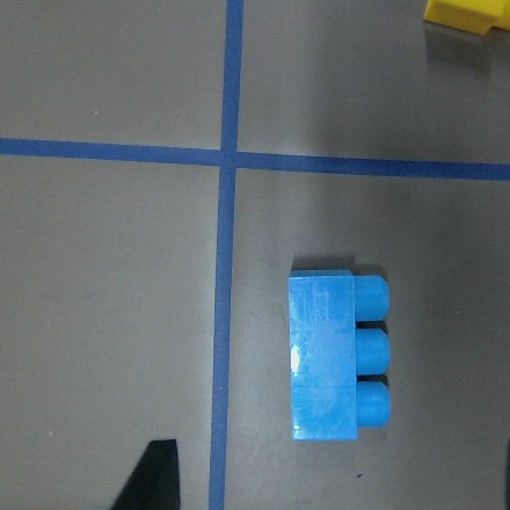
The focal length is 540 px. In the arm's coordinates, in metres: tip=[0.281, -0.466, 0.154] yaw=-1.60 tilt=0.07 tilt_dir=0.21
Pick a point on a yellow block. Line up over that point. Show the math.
Yellow block: at (472, 4)
Spot straight below the gripper: (333, 346)
Error right in the image: about 0.077 m
Error up in the image: about 0.182 m
Image right, in the arm's axes = (cos(yaw), sin(yaw)) = (cos(-1.60), sin(-1.60)) = (-0.029, -1.000)
Image up, in the arm's axes = (-sin(yaw), cos(yaw)) = (1.000, -0.029)
Move = error right * image right + error up * image up = 0.077 * (-0.029, -1.000) + 0.182 * (1.000, -0.029) = (0.180, -0.082) m
New position = tip + move = (0.281, -0.466) + (0.180, -0.082) = (0.461, -0.548) m
Distance to move = sqrt(0.180^2 + (-0.082)^2) = 0.198 m
Lined up before moving (within 0.02 m)? 0.198 >= 0.02, so no
